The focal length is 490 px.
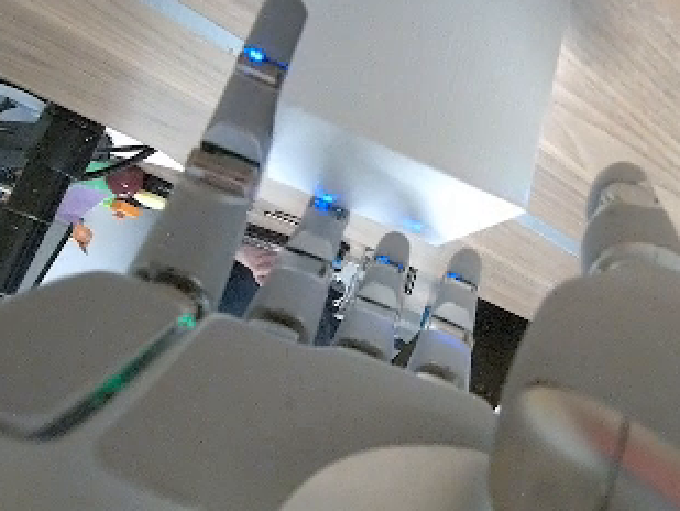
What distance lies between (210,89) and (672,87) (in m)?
0.24

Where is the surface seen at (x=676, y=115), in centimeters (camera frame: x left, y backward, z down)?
(-12.3, -15.5, -4.7)

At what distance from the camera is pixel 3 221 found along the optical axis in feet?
1.61

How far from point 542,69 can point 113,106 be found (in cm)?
36.4

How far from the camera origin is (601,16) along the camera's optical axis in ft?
0.43

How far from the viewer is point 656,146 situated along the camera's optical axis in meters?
0.18

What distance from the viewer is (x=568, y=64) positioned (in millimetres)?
155

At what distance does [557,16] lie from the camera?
124mm

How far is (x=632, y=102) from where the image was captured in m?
0.16

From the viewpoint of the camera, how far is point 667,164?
0.601 feet

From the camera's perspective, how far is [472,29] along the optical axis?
0.12m

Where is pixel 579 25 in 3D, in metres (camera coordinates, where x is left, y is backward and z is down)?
(-0.074, -0.137, -0.066)

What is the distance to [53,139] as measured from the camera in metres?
0.49

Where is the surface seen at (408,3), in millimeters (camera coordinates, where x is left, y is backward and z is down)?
(-17, -114, -56)
